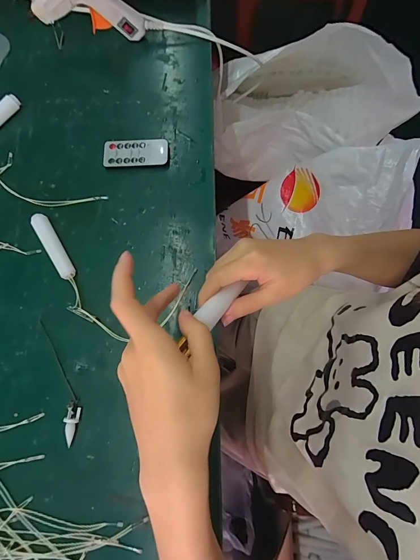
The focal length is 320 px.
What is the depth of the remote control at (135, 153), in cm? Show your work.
Opposite edges: (103, 154), (169, 152)
Physical size across the view ≈ 8.6 cm
Apparent size = sqrt((169 - 103)^2 + (154 - 152)^2) = 66 px
Distance = focal length * physical size / apparent size = 320 * 8.6 / 66 = 41.7 cm
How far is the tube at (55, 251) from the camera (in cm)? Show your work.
Opposite edges: (34, 214), (71, 279)
Physical size across the view ≈ 9.0 cm
Apparent size = sqrt((71 - 34)^2 + (279 - 214)^2) = 75 px
Distance = focal length * physical size / apparent size = 320 * 9.0 / 75 = 38.4 cm
